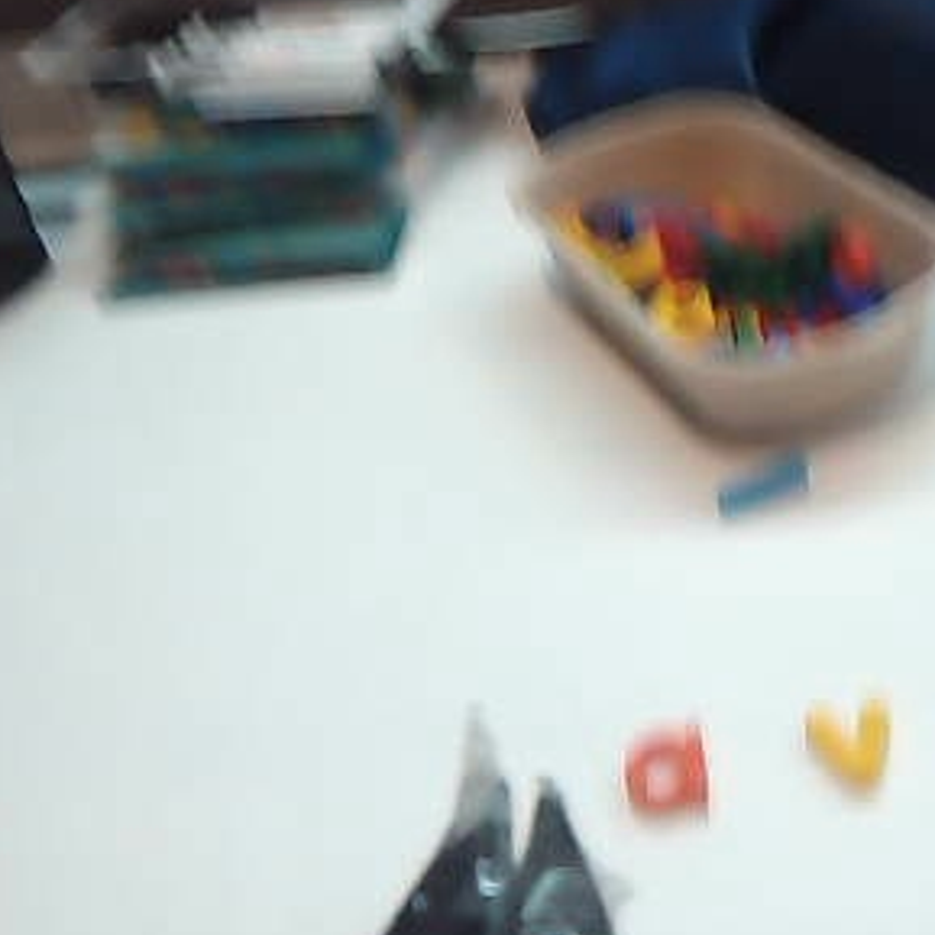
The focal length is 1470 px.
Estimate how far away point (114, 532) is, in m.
0.500
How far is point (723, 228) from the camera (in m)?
0.588
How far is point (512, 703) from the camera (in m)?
0.410
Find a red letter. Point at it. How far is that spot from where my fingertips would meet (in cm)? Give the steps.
Where the fingertips would meet: pixel (515, 827), depth ≈ 9.6 cm
Red letter: pixel (671, 771), depth ≈ 38.1 cm
Forward = object depth − fingertip depth = 38.1 − 9.6 = 28.5 cm
Right of the fingertips ≈ 1.4 cm
Down from the fingertips ≈ 9.7 cm
Straight-line distance = √(forward² + right² + down²) = √(28.5² + 1.4² + 9.7²) = 30.1 cm
